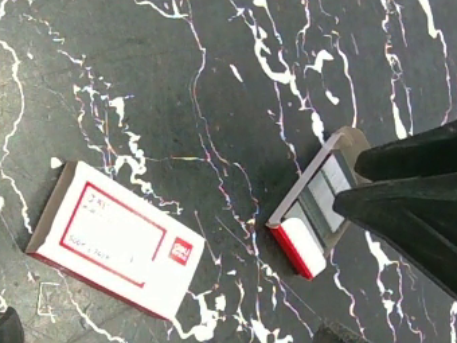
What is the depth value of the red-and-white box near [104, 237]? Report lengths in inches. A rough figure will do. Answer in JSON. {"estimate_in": 9}
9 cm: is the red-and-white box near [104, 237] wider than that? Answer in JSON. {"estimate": false}
